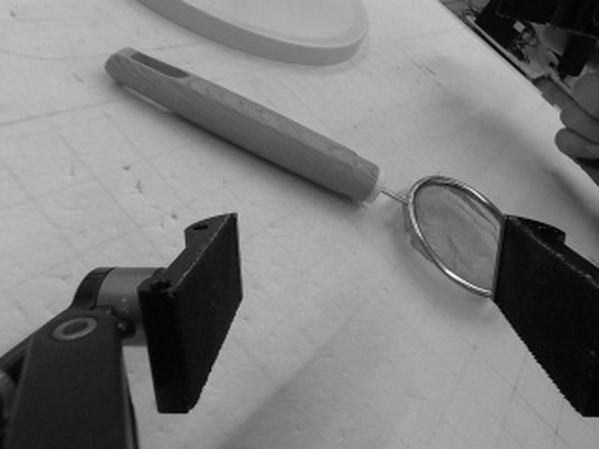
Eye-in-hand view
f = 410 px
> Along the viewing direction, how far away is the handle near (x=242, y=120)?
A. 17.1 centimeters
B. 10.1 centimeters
A
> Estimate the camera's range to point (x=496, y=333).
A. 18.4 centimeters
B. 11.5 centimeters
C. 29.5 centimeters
A
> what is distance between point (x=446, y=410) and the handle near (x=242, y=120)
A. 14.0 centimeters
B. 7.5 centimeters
A
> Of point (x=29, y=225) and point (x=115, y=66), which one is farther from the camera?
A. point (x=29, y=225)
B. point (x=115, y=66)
B
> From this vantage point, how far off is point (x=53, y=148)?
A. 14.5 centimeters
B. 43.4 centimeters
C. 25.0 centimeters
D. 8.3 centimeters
A
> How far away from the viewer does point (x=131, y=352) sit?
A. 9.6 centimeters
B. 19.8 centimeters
A
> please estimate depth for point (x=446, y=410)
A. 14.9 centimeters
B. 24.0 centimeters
A
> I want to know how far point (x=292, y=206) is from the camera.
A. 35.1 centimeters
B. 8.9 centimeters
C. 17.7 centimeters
C
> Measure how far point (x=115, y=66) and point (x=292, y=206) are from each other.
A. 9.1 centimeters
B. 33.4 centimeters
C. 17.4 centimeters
A
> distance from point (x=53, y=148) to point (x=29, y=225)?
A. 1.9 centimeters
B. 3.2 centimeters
B
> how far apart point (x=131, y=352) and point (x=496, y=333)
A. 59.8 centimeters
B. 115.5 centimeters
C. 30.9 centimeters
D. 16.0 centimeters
D
